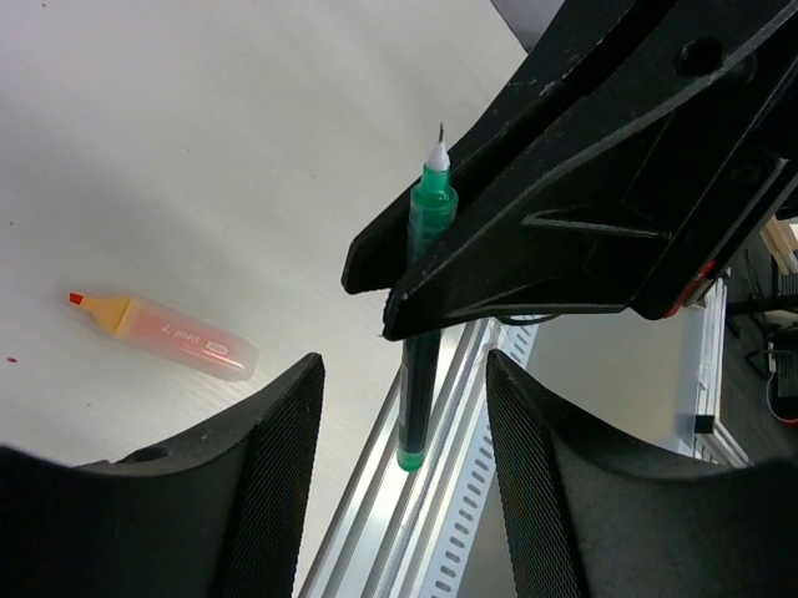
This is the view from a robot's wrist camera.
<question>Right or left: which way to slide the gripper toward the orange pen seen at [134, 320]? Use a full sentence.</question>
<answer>Measured against the claw, the orange pen seen at [134, 320] lies left.</answer>
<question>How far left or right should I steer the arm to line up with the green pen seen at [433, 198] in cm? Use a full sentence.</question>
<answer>The lateral offset of the green pen seen at [433, 198] from the gripper fingertips is 0.7 cm right.</answer>
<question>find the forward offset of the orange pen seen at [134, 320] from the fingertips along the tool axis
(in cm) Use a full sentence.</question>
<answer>Ignoring sideways offset, the orange pen seen at [134, 320] is ahead of the fingertips along the gripper's pointing direction by 7.7 cm.</answer>
